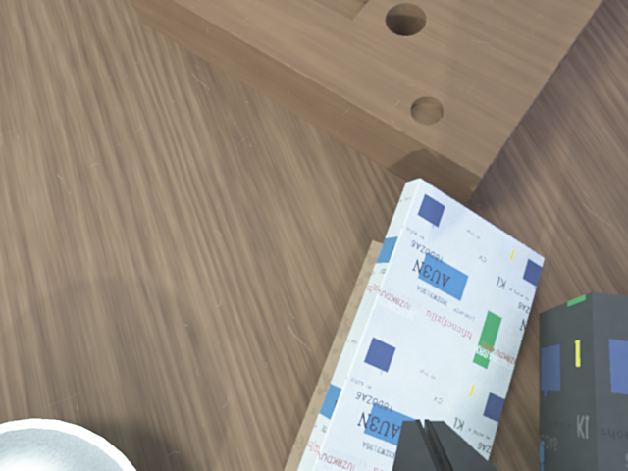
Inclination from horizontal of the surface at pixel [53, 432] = 65 degrees
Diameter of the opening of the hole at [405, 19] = 19 millimetres
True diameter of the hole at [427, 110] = 14 millimetres
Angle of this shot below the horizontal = 72 degrees
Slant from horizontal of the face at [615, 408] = 0 degrees
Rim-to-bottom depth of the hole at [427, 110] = 5 millimetres
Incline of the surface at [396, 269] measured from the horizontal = 31 degrees
